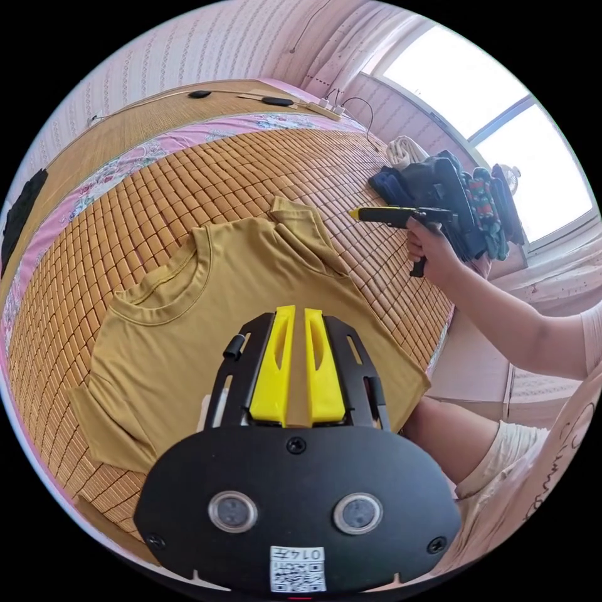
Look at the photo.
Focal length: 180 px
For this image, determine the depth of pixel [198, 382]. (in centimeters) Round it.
From where the picture was taken, pixel [198, 382] is about 20 centimeters away.
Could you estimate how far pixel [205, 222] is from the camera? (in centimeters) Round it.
In this image, the depth of pixel [205, 222] is roughly 26 centimeters.
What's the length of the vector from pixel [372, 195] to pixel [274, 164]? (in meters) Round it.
The direct distance between pixel [372, 195] and pixel [274, 164] works out to 0.30 meters.
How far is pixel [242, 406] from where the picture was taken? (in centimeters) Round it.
From the lens, pixel [242, 406] is about 6 centimeters away.
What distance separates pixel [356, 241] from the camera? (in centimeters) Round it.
The z-distance from the camera to pixel [356, 241] is 37 centimeters.
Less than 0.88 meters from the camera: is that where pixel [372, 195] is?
yep
